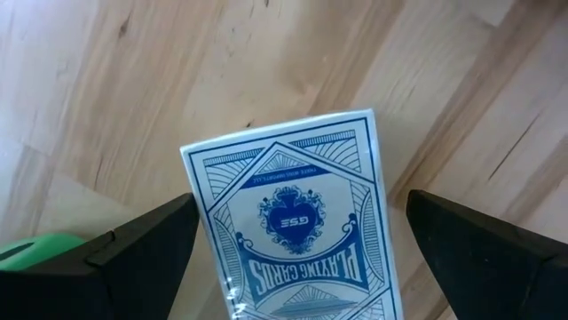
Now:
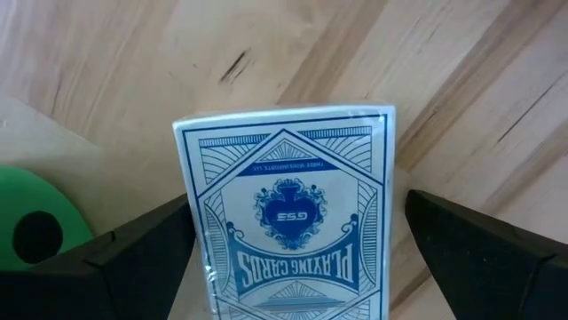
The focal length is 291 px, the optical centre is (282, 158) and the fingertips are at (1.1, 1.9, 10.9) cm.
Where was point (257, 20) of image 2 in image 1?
[258, 96]
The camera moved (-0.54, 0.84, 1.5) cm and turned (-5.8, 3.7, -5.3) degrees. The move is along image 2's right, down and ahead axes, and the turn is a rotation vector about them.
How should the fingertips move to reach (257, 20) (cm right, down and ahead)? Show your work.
Same point in image 1: (258, 96)
Lens distortion: small
Without the rotation = (258, 96) rotated by (5.8, -3.7, 5.3) degrees = (245, 61)
Shift in y = 61 - 20 = 41 px
Pixels from centre = 61 - 158 = -97 px
Depth = (focal length · move down - pixels from centre · move ahead) / shift = (291 · 0.84 - (-97) · 1.5) / 41 = (244.44 - (-145.5)) / 41 = 389.94 / 41 = 9.5 cm
Right of the camera = (x - centre x) · depth / focal length = (257 - 282) · 9.5 / 291 = -0.8 cm
Down from the camera = (y - centre y) · depth / focal length = (20 - 158) · 9.5 / 291 = -4.5 cm
Offset = (right, down, depth) - fingertips = (-0.8, -4.5, 9.5) - (1.1, 1.9, 10.9) = (-1.9, -6.4, -1.4) cm
Between the fingers? no
